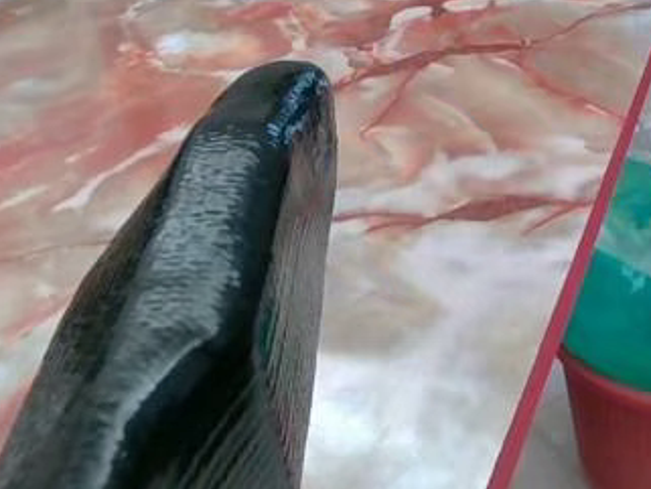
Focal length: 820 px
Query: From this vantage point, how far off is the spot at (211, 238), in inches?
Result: It's roughly 2.4 inches from the lens.
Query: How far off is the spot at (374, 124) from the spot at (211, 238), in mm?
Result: 317 millimetres
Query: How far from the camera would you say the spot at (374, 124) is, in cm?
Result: Estimated at 37.2 centimetres.
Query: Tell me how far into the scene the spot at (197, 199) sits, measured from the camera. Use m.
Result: I'd say 0.065 metres.
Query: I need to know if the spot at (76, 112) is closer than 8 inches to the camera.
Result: no
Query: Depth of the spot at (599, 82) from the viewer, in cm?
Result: About 36.9 centimetres from the camera.
